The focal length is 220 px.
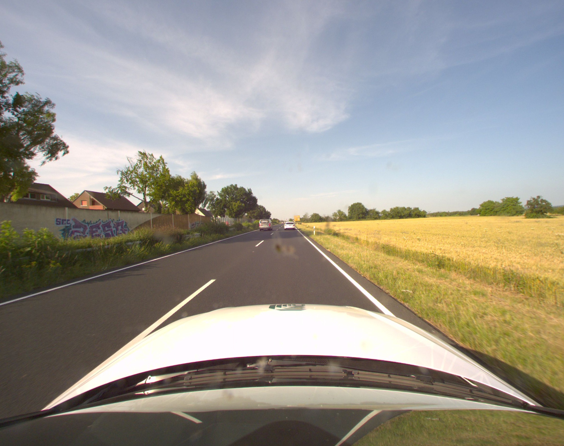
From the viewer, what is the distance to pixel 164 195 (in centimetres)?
4022

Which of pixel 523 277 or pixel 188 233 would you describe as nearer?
pixel 523 277

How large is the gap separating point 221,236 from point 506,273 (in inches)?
725

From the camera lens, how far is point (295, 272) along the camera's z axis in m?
6.64

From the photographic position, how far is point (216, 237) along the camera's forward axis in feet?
61.7

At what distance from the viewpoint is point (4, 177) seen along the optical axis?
57.3 feet

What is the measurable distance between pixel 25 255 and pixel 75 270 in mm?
1141

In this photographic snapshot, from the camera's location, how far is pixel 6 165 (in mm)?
15041

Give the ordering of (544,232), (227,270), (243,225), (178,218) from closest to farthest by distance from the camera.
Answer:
(227,270) → (544,232) → (243,225) → (178,218)

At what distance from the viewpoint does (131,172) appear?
38103 mm

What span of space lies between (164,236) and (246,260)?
20.9 ft

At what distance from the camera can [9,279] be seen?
551cm

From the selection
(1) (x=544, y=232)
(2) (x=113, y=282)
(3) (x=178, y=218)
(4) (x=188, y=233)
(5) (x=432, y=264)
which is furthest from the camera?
(3) (x=178, y=218)

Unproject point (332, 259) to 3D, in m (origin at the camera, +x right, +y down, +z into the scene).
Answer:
(1.99, 1.42, 8.77)

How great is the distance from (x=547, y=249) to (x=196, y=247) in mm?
18669

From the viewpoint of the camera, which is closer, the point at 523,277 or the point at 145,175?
the point at 523,277

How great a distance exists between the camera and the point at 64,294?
4998 millimetres

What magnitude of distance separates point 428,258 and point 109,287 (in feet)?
40.2

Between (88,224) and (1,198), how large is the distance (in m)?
6.39

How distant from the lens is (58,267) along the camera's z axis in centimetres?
618

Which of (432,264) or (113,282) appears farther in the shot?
(432,264)

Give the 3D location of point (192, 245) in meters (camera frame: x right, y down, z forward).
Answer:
(-5.75, 1.39, 14.33)

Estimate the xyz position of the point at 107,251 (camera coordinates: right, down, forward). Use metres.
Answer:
(-6.78, 1.07, 8.67)
